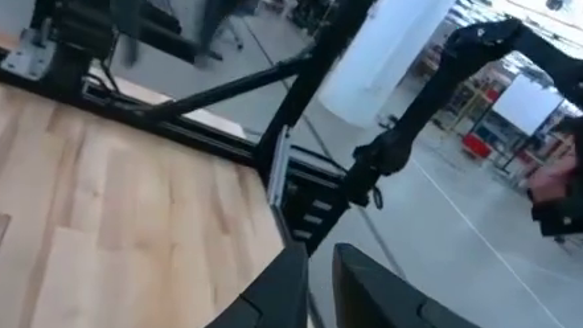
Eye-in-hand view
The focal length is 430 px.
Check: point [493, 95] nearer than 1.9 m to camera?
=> No.
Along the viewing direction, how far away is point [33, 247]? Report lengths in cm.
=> 42 cm.
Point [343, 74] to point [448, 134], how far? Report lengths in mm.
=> 1409 mm.
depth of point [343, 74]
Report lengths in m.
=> 4.20 m.
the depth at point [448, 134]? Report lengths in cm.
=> 469 cm.
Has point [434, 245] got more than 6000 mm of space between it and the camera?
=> No.
